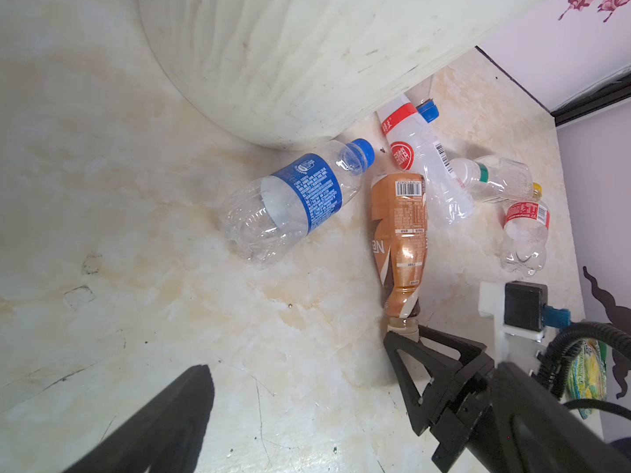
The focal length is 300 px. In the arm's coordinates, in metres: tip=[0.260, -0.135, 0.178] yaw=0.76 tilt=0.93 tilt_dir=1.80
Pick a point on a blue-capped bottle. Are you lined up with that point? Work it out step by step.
Blue-capped bottle: at (272, 212)
Where the gripper would land if lowered vertically: (224, 342)
Gap right in the picture ≈ 0.011 m
Gap up in the picture ≈ 0.084 m
Picture right, in the arm's axes = (cos(yaw), sin(yaw)) = (cos(0.76), sin(0.76)) = (0.725, 0.689)
Picture up, in the arm's axes = (-sin(yaw), cos(yaw)) = (-0.689, 0.725)
Move = gap right × picture right + gap up × picture up = 0.011 × (0.725, 0.689) + 0.084 × (-0.689, 0.725) = (-0.050, 0.068) m
Target = tip + move = (0.260, -0.135) + (-0.050, 0.068) = (0.210, -0.067) m
Distance to move = √((-0.050)² + 0.068²) = 0.084 m
Lined up (within 0.02 m)? 0.084 ≥ 0.02, so no
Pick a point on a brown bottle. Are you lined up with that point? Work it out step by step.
Brown bottle: at (399, 200)
Where the gripper would land if lowered vertically: (224, 342)
Gap right in the picture ≈ 0.142 m
Gap up in the picture ≈ 0.120 m
Picture right, in the arm's axes = (cos(yaw), sin(yaw)) = (cos(0.76), sin(0.76)) = (0.725, 0.689)
Picture up, in the arm's axes = (-sin(yaw), cos(yaw)) = (-0.689, 0.725)
Move = gap right × picture right + gap up × picture up = 0.142 × (0.725, 0.689) + 0.120 × (-0.689, 0.725) = (0.020, 0.185) m
Target = tip + move = (0.260, -0.135) + (0.020, 0.185) = (0.280, 0.050) m
Distance to move = √(0.020² + 0.185²) = 0.186 m
Lined up (within 0.02 m)? 0.186 ≥ 0.02, so no
